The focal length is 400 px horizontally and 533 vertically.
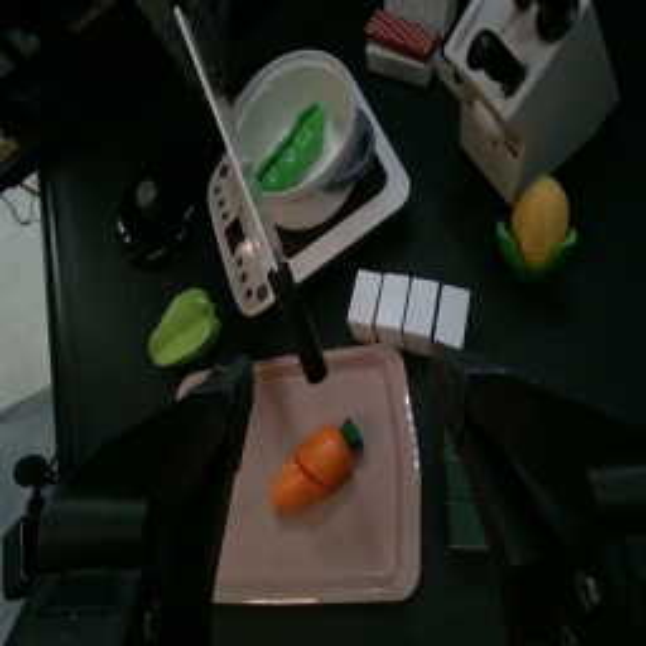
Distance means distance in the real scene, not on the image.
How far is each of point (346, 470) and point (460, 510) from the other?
8.6 cm

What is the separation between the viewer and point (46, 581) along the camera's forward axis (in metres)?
0.07

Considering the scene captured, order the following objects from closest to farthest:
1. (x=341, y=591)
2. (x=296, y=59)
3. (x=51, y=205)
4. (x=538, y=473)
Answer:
(x=538, y=473) → (x=341, y=591) → (x=296, y=59) → (x=51, y=205)

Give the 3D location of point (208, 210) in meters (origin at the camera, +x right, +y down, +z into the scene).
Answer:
(-0.136, -0.097, 0.462)

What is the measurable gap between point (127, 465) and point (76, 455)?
1.332 feet

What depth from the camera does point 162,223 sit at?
455 mm

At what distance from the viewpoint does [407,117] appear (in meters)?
0.42

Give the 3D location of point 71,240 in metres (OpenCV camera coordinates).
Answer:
(-0.334, -0.079, 0.517)

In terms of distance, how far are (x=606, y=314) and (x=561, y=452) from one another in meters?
0.29

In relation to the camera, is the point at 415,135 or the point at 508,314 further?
the point at 415,135

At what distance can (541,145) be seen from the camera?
31.4 centimetres

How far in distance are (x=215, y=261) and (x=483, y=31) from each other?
12.13 inches

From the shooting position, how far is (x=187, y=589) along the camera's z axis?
99 millimetres

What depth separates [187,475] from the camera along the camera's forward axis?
3.48 inches

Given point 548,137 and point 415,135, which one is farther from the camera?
point 415,135

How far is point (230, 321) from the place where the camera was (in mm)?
407

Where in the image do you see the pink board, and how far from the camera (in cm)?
(316,581), 30.7 cm

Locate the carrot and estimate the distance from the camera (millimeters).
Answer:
(319, 470), 299 millimeters

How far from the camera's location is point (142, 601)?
0.226 feet
